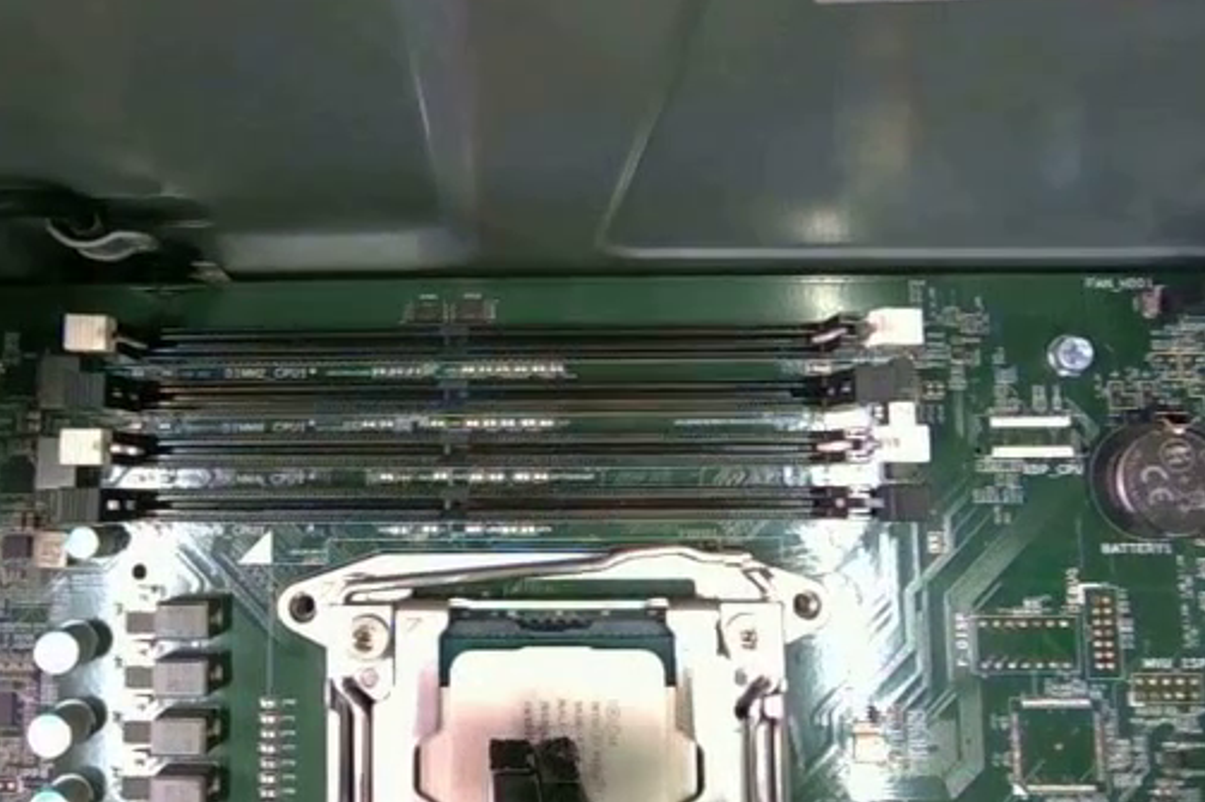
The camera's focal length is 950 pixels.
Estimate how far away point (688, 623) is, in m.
0.171
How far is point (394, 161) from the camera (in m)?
0.135
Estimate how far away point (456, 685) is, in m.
0.170
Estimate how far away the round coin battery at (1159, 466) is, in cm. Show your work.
Real size ~ 2.3 cm
Endpoints: (1159, 412), (1159, 537)
Apparent size = 537 - 412 = 125 px
Distance = focal length * real size / apparent size = 950 * 2.3 / 125 = 17.5 cm
